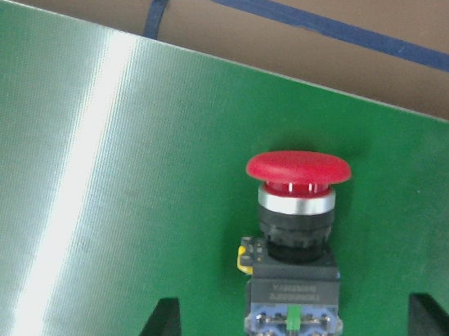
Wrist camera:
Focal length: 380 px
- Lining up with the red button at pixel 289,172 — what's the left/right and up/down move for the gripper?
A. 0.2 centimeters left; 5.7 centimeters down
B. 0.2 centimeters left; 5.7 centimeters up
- B
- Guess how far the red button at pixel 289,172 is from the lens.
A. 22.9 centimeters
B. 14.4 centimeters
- B
